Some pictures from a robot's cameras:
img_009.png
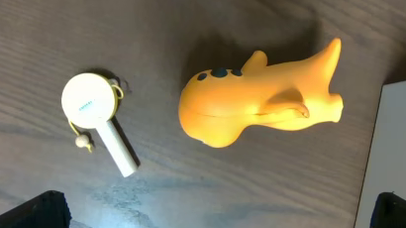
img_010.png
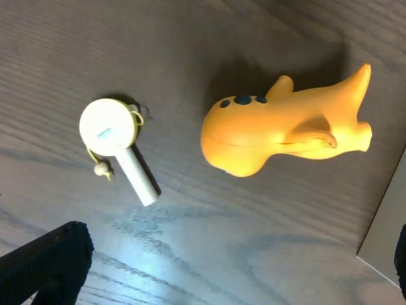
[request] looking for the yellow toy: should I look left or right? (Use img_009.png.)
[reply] Right.
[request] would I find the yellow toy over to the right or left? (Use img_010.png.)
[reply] Right.
